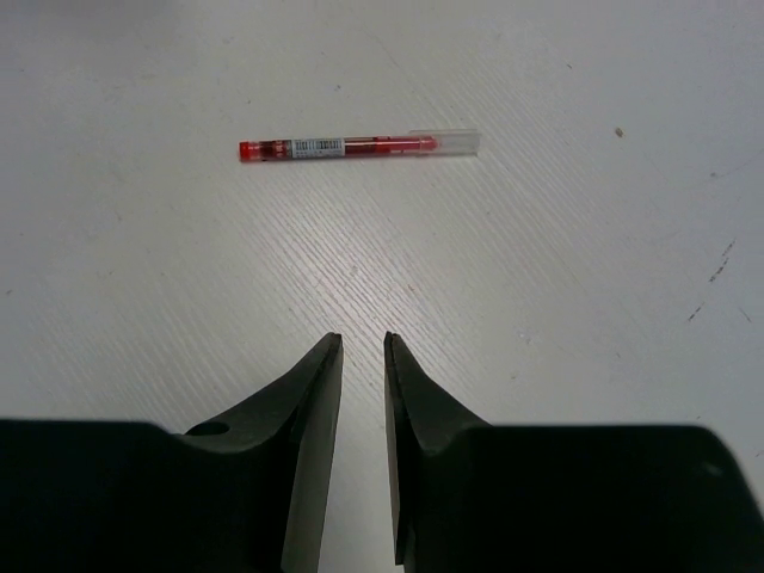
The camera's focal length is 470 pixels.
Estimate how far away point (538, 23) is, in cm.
31.4
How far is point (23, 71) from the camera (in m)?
0.250
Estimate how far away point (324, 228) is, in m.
0.262
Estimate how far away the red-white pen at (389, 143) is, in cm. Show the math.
Real span: about 14.3 cm
Endpoints: (239, 149), (479, 141)
Span in pixels = sqrt((479 - 239)^2 + (149 - 141)^2) = 240 px
Distance from the camera = focal length * real span / span in pixels = 470 * 14.3 / 240 = 28.0 cm
